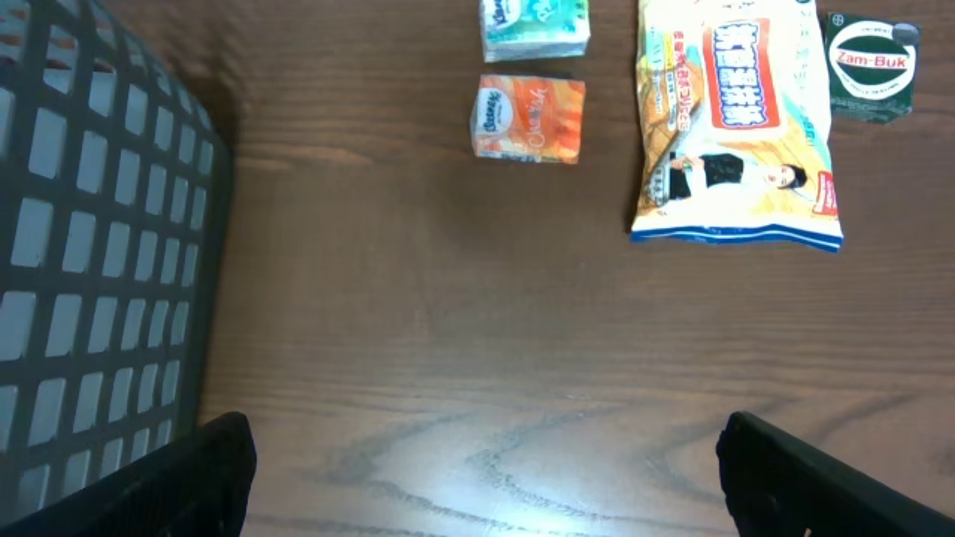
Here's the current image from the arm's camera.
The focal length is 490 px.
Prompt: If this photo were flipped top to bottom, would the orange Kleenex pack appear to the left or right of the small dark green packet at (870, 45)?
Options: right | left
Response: left

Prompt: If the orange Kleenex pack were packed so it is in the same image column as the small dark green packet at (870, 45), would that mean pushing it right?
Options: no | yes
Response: yes

